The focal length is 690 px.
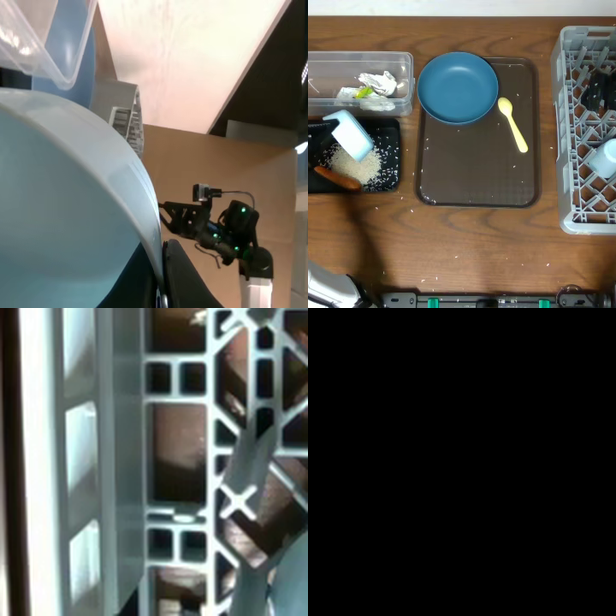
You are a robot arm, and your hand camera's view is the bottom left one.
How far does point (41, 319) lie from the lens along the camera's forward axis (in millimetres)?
185

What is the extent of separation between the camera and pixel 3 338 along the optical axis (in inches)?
11.41

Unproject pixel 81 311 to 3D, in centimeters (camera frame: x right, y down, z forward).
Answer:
(-2.2, -4.6, 20.8)

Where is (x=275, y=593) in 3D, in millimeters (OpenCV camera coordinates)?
(43, 47, 256)

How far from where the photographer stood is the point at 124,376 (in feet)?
0.813

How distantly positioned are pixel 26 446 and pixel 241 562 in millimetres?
117

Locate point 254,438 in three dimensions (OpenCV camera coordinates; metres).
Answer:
(0.036, -0.009, 0.256)

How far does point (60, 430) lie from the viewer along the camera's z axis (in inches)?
7.73

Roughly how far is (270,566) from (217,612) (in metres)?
0.030

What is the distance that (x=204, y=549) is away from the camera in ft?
0.937

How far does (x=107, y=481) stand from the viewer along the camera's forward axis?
0.237 metres

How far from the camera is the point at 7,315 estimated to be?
0.941ft

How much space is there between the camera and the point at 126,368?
0.250 meters

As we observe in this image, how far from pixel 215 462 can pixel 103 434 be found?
59 mm

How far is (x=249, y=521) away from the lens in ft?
0.934
